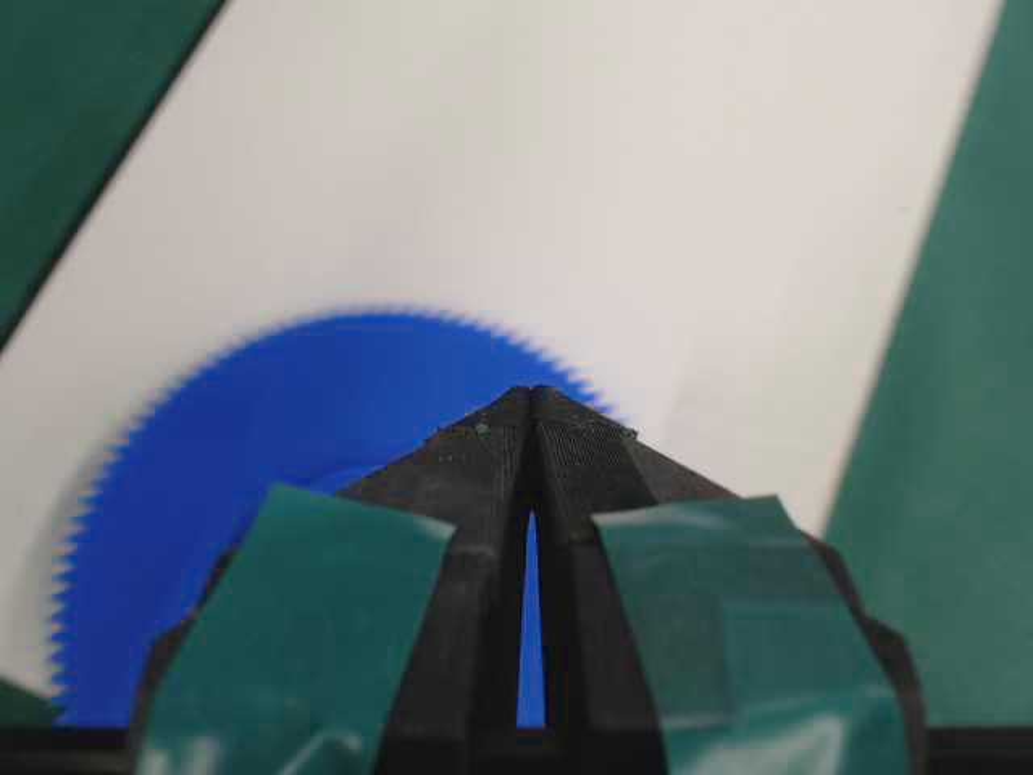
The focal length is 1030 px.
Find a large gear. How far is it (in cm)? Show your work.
Pixel: (276, 451)
Opposite edges: (55, 621), (479, 326)
Size in pixels = √((479 − 55)² + (621 − 326)²) = 517 px
True size ≈ 12.5 cm
Depth = focal length × true size ÷ size in pixels = 1030 × 12.5 ÷ 517 = 24.9 cm
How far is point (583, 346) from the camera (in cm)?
27.1
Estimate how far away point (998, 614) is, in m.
0.263
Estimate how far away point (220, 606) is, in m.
0.075
